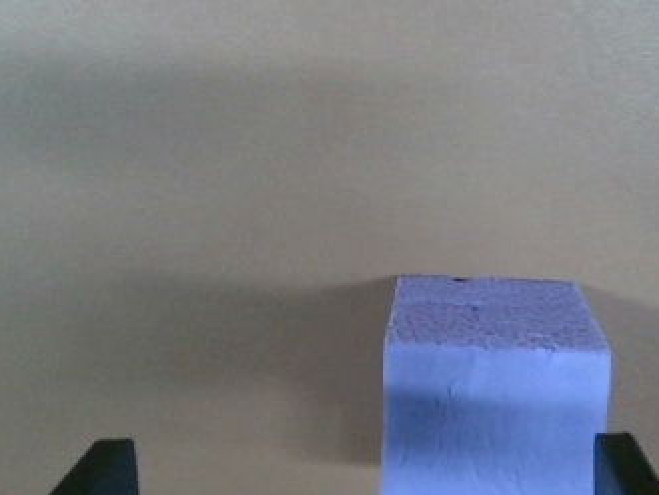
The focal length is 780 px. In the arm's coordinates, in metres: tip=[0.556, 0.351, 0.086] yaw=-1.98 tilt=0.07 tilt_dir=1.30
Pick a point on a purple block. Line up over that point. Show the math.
Purple block: at (497, 361)
Going straight down, the gripper lands at: (385, 379)
Offset right in the image ≈ 0.028 m
Offset up in the image ≈ 0.005 m
Image right, in the arm's axes = (cos(yaw), sin(yaw)) = (cos(-1.98), sin(-1.98)) = (-0.398, -0.917)
Image up, in the arm's axes = (-sin(yaw), cos(yaw)) = (0.917, -0.398)
Move = offset right * image right + offset up * image up = 0.028 * (-0.398, -0.917) + 0.005 * (0.917, -0.398) = (-0.007, -0.028) m
New position = tip + move = (0.556, 0.351) + (-0.007, -0.028) = (0.549, 0.323) m
Distance to move = sqrt((-0.007)^2 + (-0.028)^2) = 0.029 m
Already lined up (within 0.02 m)? 0.029 >= 0.02, so no
